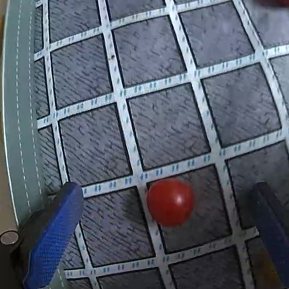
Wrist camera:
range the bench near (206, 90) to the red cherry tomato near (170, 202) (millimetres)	59
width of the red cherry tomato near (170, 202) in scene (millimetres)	21
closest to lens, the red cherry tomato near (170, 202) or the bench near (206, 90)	red cherry tomato
